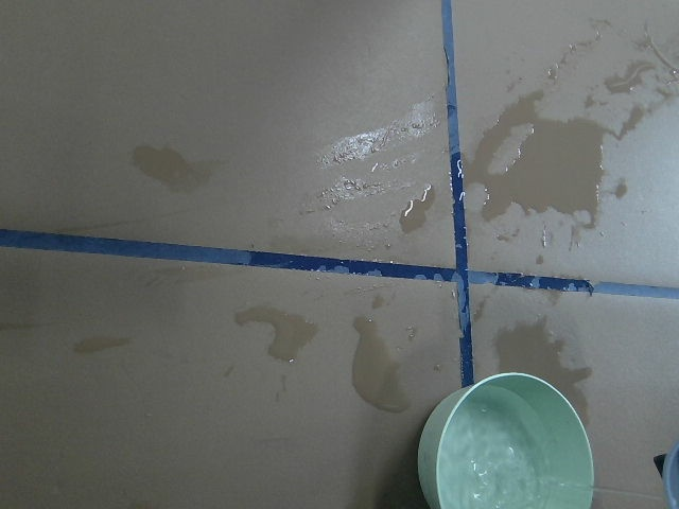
**Question:** Distance of the surface at (28, 347) relative to the surface at (607, 467) in cm? Roughly is fine. Tell me briefly.
**Answer:** Around 41 cm.

**Question:** Along the viewing direction, how far away is the surface at (104, 273) in cm? Roughly is fine. Tell me briefly.
**Answer:** Depth: 29 cm.

**Question:** Tell me how far into the scene the surface at (607, 467) sits, measured from the camera. In cm, please. Roughly is fine. Tell me briefly.
**Answer:** About 38 cm from the camera.

**Question:** Say which is more distant from the camera: the surface at (124, 119) or the surface at (634, 162). Tell me briefly.
**Answer:** That's the surface at (634, 162).

